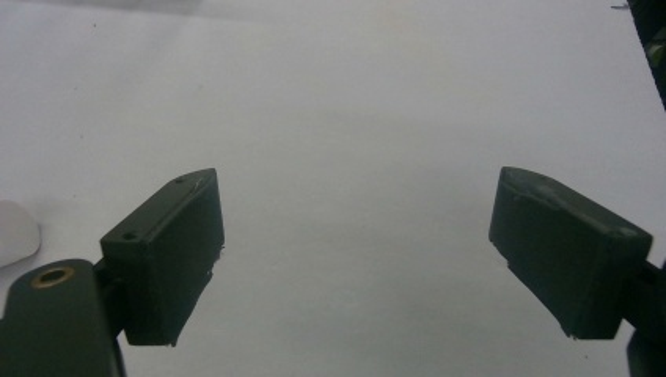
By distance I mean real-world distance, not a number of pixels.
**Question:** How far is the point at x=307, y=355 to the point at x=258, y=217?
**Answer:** The point at x=258, y=217 lies at a distance from the point at x=307, y=355 of about 6.0 centimeters.

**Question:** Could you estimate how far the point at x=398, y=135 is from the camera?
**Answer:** From the lens, the point at x=398, y=135 is about 16.8 centimeters away.

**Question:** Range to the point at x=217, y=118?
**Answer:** The point at x=217, y=118 lies at roughly 17.9 centimeters from the camera.

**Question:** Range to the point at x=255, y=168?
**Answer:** From where the picture was taken, the point at x=255, y=168 is about 16.3 centimeters away.

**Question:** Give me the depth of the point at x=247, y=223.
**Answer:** The z-distance from the camera to the point at x=247, y=223 is 14.9 centimeters.

